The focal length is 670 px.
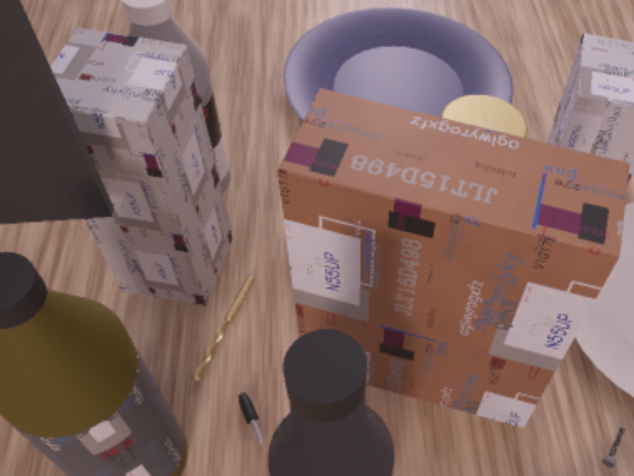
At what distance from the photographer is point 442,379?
0.438m

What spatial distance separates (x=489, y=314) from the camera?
1.187 feet

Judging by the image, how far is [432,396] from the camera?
0.463m

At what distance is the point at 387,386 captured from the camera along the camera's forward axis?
1.553 ft

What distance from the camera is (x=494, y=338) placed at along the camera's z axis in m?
0.378

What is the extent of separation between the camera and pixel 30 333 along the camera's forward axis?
30.6 centimetres

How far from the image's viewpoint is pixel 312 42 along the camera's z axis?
70.3cm

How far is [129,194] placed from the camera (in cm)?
44.1
